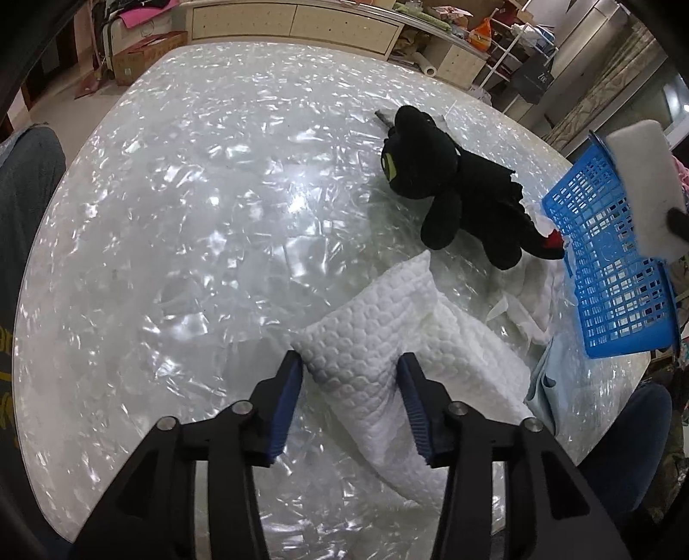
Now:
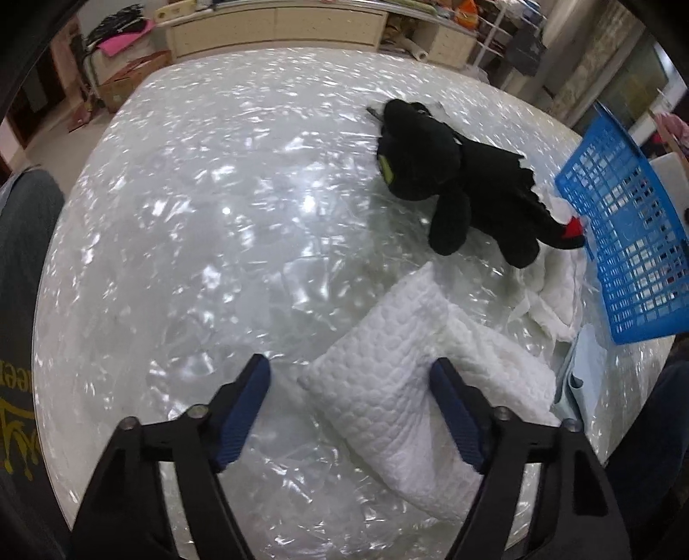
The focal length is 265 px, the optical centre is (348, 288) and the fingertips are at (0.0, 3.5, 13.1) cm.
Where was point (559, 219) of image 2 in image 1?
[542, 231]
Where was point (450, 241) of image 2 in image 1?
[440, 237]
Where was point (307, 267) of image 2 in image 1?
[309, 245]
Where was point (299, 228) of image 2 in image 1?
[304, 209]
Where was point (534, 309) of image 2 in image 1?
[512, 310]
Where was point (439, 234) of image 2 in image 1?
[430, 230]
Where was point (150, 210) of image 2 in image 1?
[162, 175]
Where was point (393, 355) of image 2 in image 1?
[383, 330]
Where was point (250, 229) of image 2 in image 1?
[258, 204]
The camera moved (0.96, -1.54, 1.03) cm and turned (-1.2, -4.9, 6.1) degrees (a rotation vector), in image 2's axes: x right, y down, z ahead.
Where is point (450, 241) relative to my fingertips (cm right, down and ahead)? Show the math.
Match in image 1: (440, 237)
Lens distortion: small
Without the rotation = (440, 237) rotated by (1.2, 4.9, -6.1) degrees = (460, 218)
Disparity in y = 218 − 241 = -23 px
Pixels from centre = 218 − 288 = -70 px
Depth = (focal length × move down − pixels from centre × move ahead) / disparity = (265 × (-1.54) − (-70) × 1.03) / (-23) = (-408.1 − (-72.1)) / (-23) = -336 / (-23) = 14.6 cm
Right of the camera ≈ 6.0 cm
Down from the camera ≈ -2.8 cm
From the fingertips = (right, down, depth) − fingertips = (6.0, -2.8, 14.6) − (0.0, 3.5, 13.1) = (6.0, -6.3, 1.5) cm
Would the fingertips close on that exact spot? no
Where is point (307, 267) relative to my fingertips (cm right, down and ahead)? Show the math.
Match in image 1: (309, 245)
Lens distortion: small
Without the rotation = (309, 245) rotated by (1.2, 4.9, -6.1) degrees = (327, 243)
Disparity in y = 243 − 267 = -24 px
Pixels from centre = 243 − 288 = -45 px
Depth = (focal length × move down − pixels from centre × move ahead) / disparity = (265 × (-1.54) − (-45) × 1.03) / (-24) = (-408.1 − (-46.35)) / (-24) = -361.75 / (-24) = 15.1 cm
Right of the camera = (x − centre x) × depth / focal length = (307 − 348) × 15.1 / 265 = -2.3 cm
Down from the camera = (y − centre y) × depth / focal length = (267 − 288) × 15.1 / 265 = -1.2 cm
From the fingertips = (right, down, depth) − fingertips = (-2.3, -1.2, 15.1) − (0.0, 3.5, 13.1) = (-2.3, -4.7, 2.0) cm
Would the fingertips close on that exact spot? no
